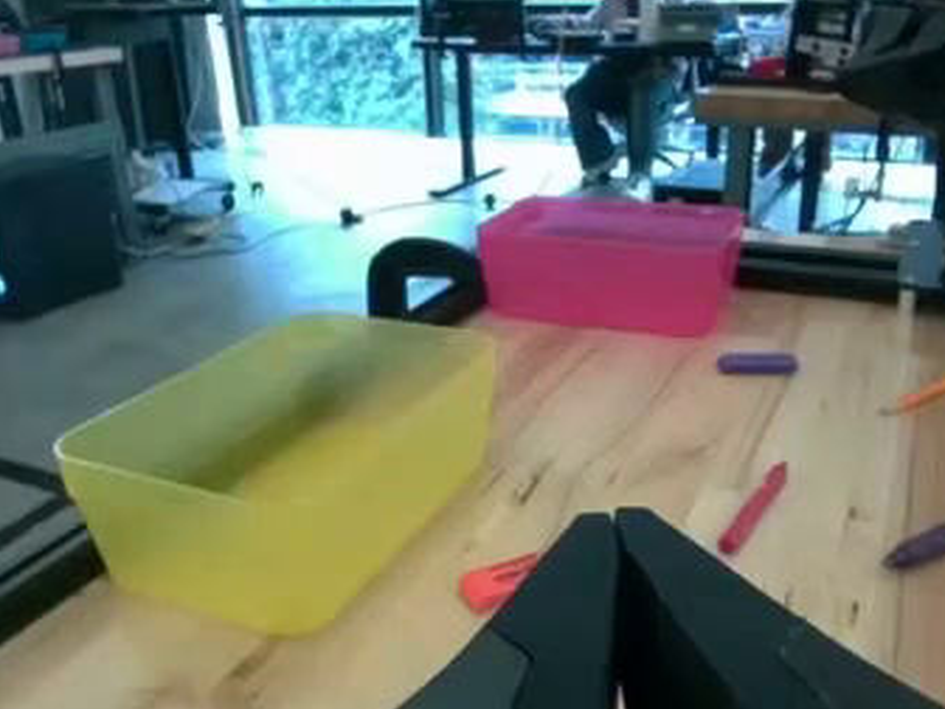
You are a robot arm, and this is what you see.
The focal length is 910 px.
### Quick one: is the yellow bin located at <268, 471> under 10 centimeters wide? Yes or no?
No

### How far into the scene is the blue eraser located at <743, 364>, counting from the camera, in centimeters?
59.1 centimeters

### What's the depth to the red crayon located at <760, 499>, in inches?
17.5 inches

